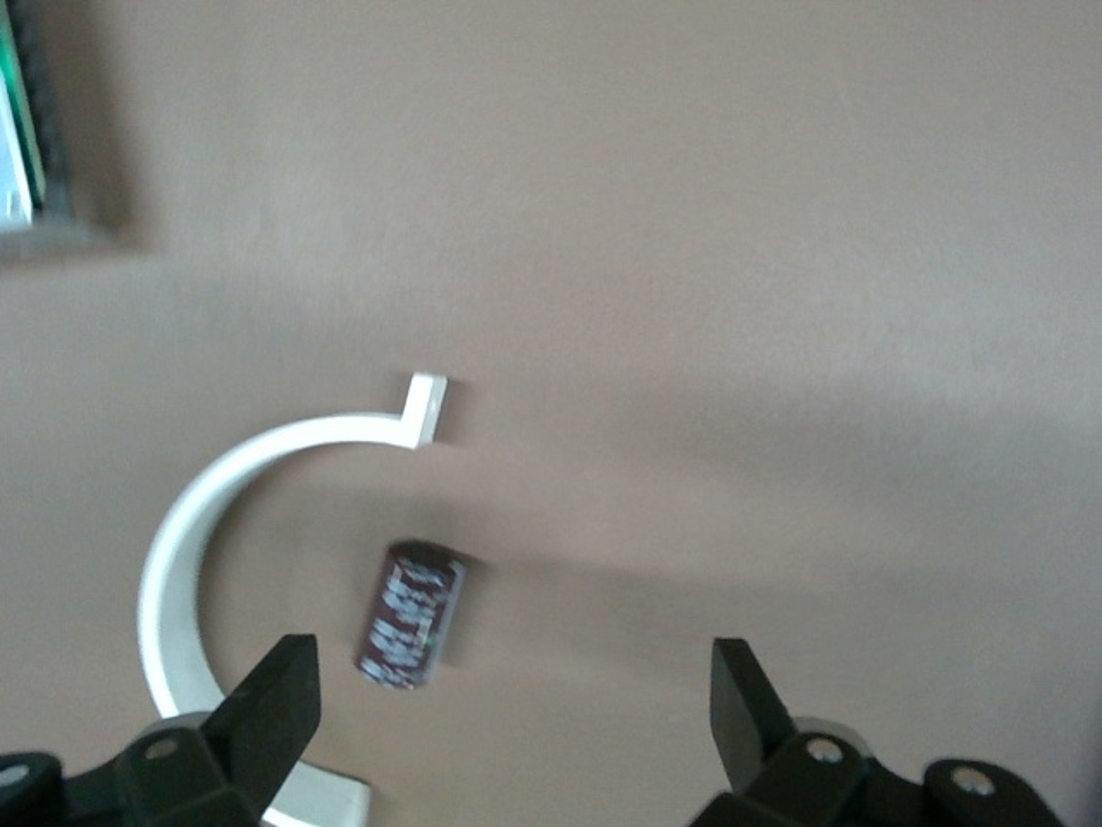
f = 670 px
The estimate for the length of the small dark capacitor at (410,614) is 2 inches.
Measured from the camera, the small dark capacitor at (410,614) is 9 inches away.
